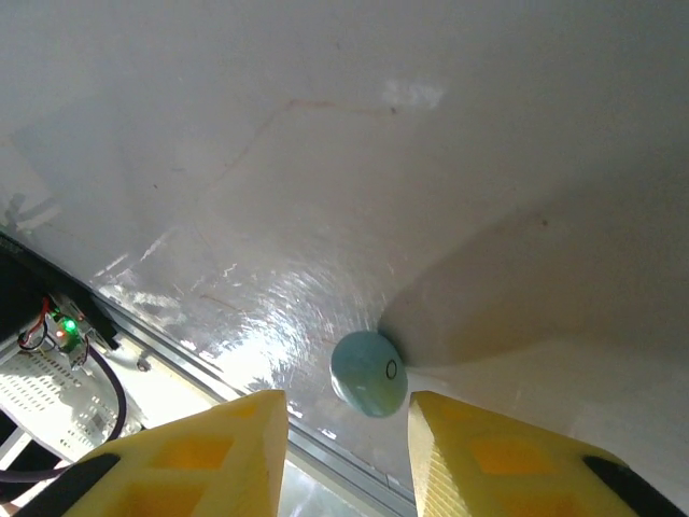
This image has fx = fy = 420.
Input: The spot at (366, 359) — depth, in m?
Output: Relative to the camera, the spot at (366, 359) sits at a depth of 0.089 m.
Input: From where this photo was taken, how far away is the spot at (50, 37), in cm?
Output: The distance between the lens and the spot at (50, 37) is 9.5 cm.
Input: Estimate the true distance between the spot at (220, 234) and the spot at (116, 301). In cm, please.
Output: The distance separating the spot at (220, 234) and the spot at (116, 301) is roughly 16.8 cm.
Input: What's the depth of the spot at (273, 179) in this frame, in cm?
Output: Looking through the camera, the spot at (273, 179) is about 8.1 cm away.
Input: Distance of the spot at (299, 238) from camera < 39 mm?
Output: no
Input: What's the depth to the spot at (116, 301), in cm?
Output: Along the camera's viewing axis, the spot at (116, 301) is 24.3 cm out.
